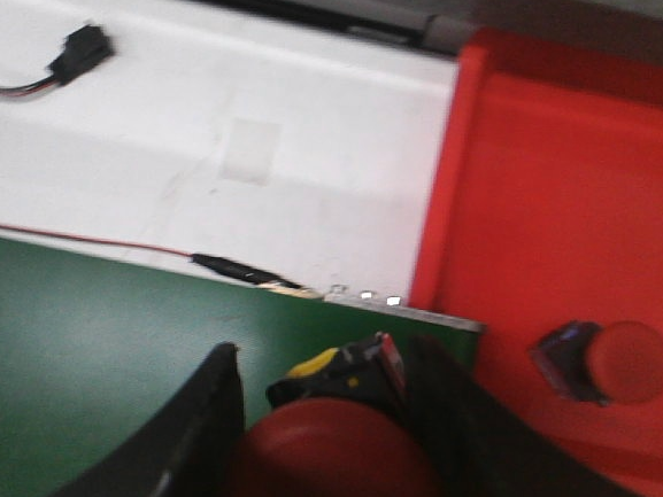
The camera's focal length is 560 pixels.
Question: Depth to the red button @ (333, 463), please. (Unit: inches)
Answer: 3.4 in

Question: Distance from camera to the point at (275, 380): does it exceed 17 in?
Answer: No

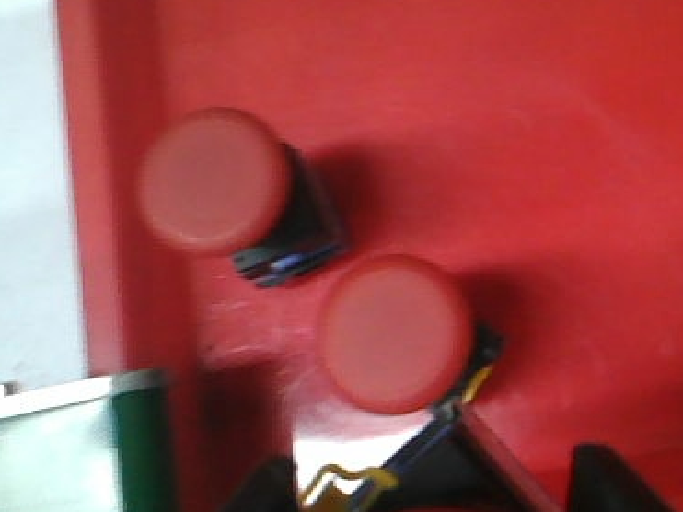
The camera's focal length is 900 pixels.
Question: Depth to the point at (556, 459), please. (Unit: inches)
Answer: 10.5 in

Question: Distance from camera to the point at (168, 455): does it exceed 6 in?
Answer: Yes

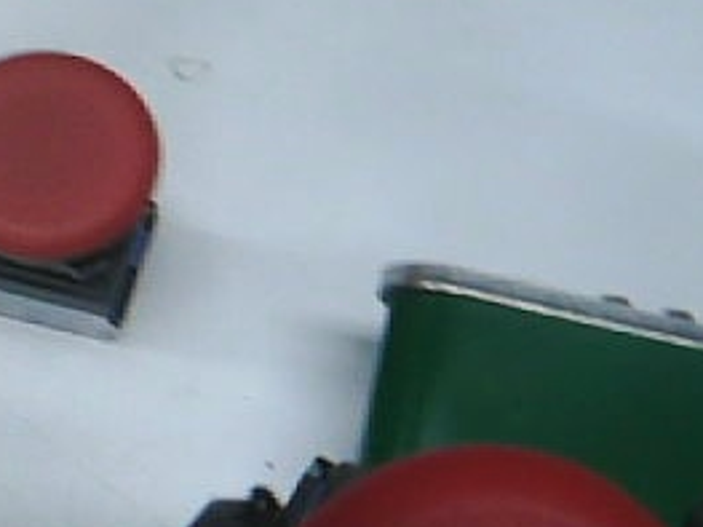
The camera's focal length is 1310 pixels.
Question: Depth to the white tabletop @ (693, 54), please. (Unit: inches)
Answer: 13.6 in

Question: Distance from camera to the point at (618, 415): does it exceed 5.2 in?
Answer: Yes

